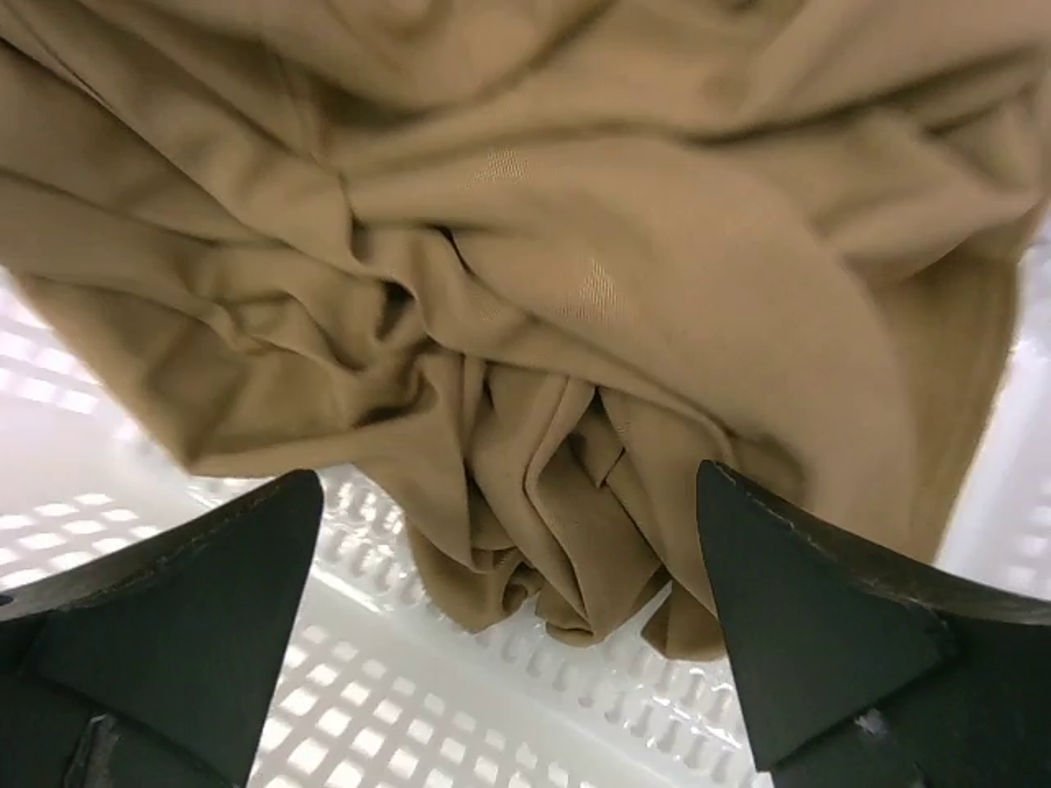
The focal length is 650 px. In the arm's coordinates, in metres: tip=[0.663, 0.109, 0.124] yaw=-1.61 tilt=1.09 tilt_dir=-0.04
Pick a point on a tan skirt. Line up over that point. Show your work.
Tan skirt: pixel (542, 247)
Going straight down, the gripper lands at: (506, 484)
Offset right in the image ≈ 0.008 m
Offset up in the image ≈ 0.047 m
Image right, in the arm's axes = (cos(yaw), sin(yaw)) = (cos(-1.61), sin(-1.61)) = (-0.039, -0.999)
Image up, in the arm's axes = (-sin(yaw), cos(yaw)) = (0.999, -0.039)
Move = offset right × image right + offset up × image up = 0.008 × (-0.039, -0.999) + 0.047 × (0.999, -0.039) = (0.047, -0.010) m
Goal = tip + move = (0.663, 0.109) + (0.047, -0.010) = (0.710, 0.099) m
Length of the move = √(0.047² + (-0.010)²) = 0.048 m
Lined up before the move (within 0.02 m)? 0.048 ≥ 0.02, so no
